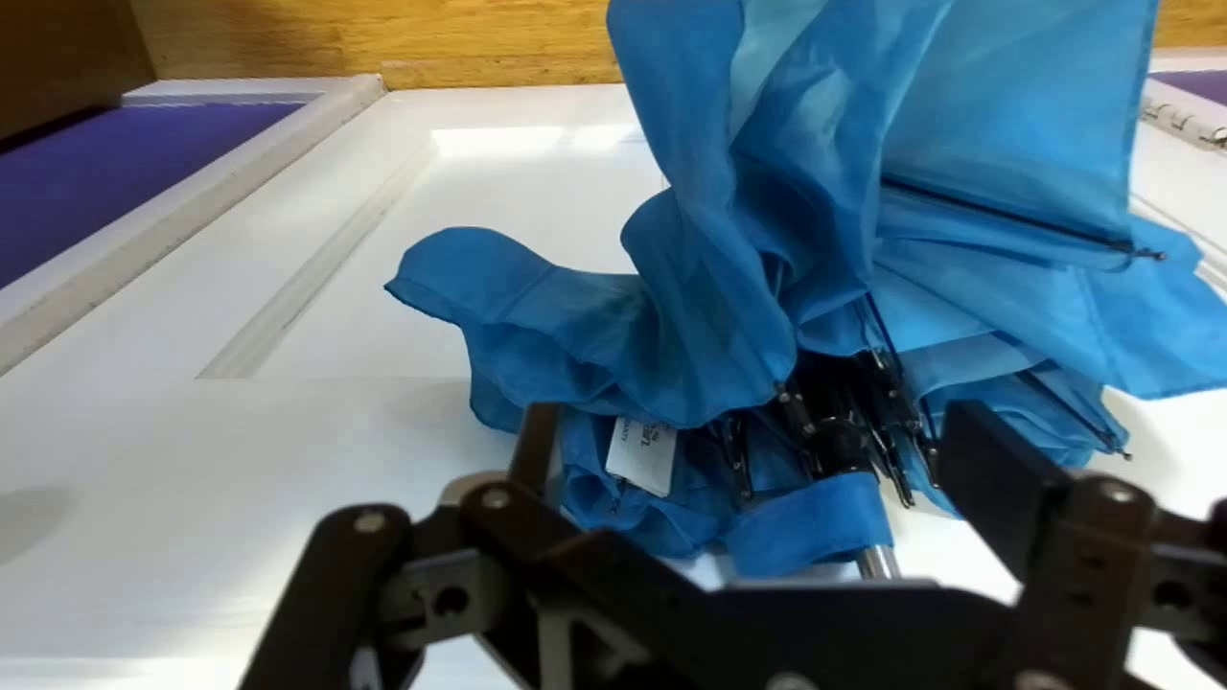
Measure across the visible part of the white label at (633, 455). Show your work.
Physical size ~ 2.8 cm
Opposite edges: (608, 451), (673, 463)
Size in pixels = sqrt((673 - 608)**2 + (463 - 451)**2) = 66 px
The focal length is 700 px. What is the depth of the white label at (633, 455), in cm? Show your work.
Depth = focal length * physical size / size in pixels = 700 * 2.8 / 66 = 29.7 cm
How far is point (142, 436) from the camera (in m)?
0.37
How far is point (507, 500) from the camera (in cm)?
11.5
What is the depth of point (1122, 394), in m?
0.35
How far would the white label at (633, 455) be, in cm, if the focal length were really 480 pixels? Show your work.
Depth = focal length * physical size / size in pixels = 480 * 2.8 / 66 = 20.4 cm
